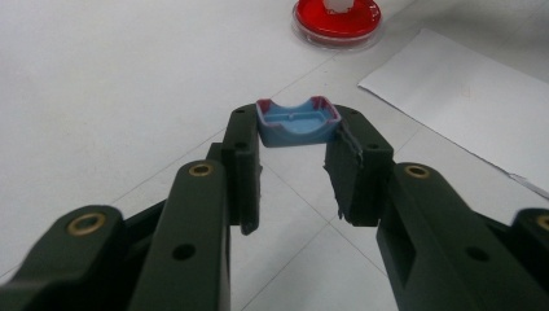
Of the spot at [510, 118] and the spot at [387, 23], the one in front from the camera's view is the spot at [510, 118].
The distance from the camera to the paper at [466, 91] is 8.4 in.
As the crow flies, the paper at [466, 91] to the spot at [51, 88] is 12.4 in.
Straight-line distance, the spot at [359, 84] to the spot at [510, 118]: 4.3 in.
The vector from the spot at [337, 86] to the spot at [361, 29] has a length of 2.5 in.
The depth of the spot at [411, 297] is 2.6 in.
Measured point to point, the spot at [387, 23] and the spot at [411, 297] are 10.4 in apart.
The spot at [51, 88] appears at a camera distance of 8.3 in.
